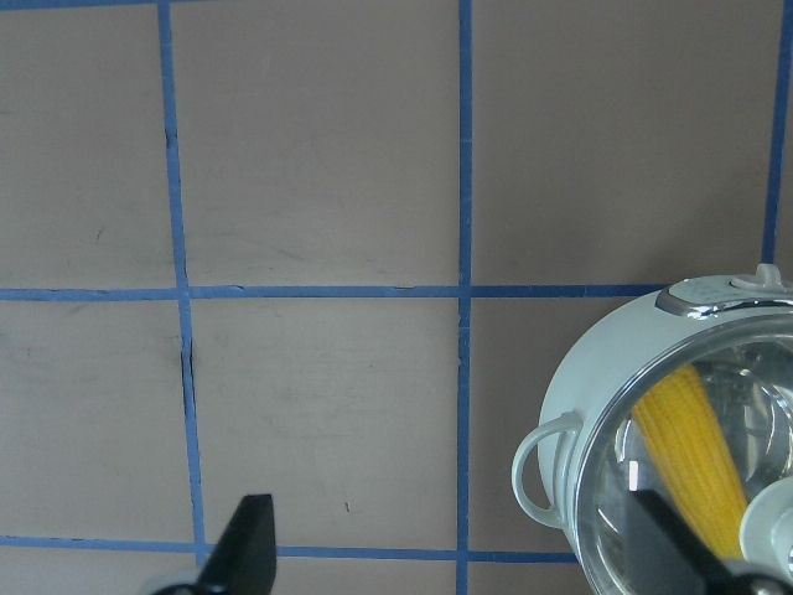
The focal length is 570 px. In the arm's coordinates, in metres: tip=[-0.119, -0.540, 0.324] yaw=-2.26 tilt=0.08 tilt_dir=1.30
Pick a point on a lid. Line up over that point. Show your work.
Lid: pixel (695, 433)
Where the gripper would land: (443, 315)
Offset right in the image ≈ 0.167 m
Offset up in the image ≈ -0.063 m
Image right, in the arm's axes = (cos(yaw), sin(yaw)) = (cos(-2.26), sin(-2.26)) = (-0.636, -0.772)
Image up, in the arm's axes = (-sin(yaw), cos(yaw)) = (0.772, -0.636)
Move = offset right × image right + offset up × image up = 0.167 × (-0.636, -0.772) + (-0.063) × (0.772, -0.636) = (-0.155, -0.089) m
New position = tip + move = (-0.119, -0.540) + (-0.155, -0.089) = (-0.274, -0.629) m
Length of the move = √((-0.155)² + (-0.089)²) = 0.179 m
Lined up before the move (within 0.02 m)? 0.179 ≥ 0.02, so no
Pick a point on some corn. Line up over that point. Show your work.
Corn: pixel (675, 415)
Where the gripper would land: (443, 315)
Offset right in the image ≈ 0.153 m
Offset up in the image ≈ -0.051 m
Image right, in the arm's axes = (cos(yaw), sin(yaw)) = (cos(-2.26), sin(-2.26)) = (-0.636, -0.772)
Image up, in the arm's axes = (-sin(yaw), cos(yaw)) = (0.772, -0.636)
Move = offset right × image right + offset up × image up = 0.153 × (-0.636, -0.772) + (-0.051) × (0.772, -0.636) = (-0.137, -0.086) m
New position = tip + move = (-0.119, -0.540) + (-0.137, -0.086) = (-0.256, -0.626) m
Length of the move = √((-0.137)² + (-0.086)²) = 0.162 m
Lined up before the move (within 0.02 m)? 0.162 ≥ 0.02, so no
